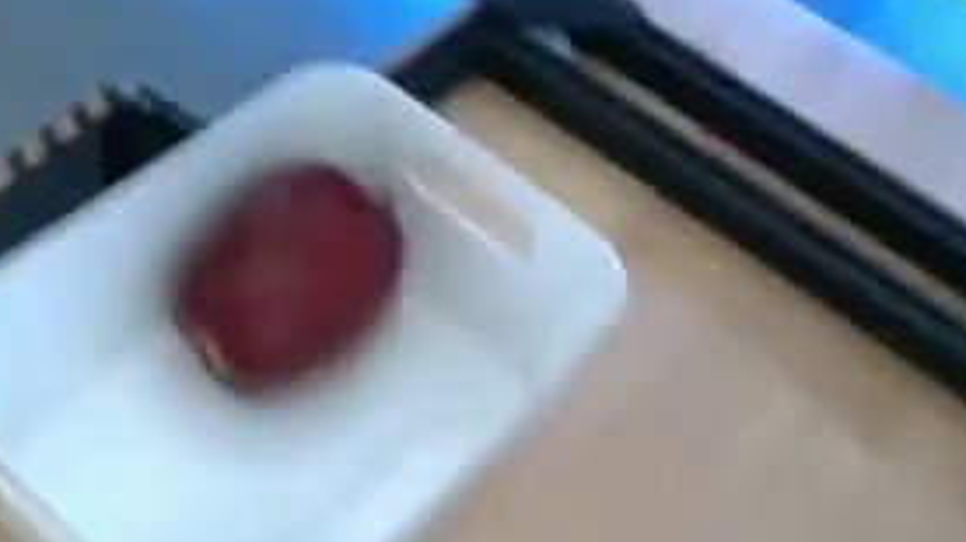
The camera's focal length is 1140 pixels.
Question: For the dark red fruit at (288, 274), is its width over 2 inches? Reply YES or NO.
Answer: YES

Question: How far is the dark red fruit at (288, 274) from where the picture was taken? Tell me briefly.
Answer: Maybe 15 inches.

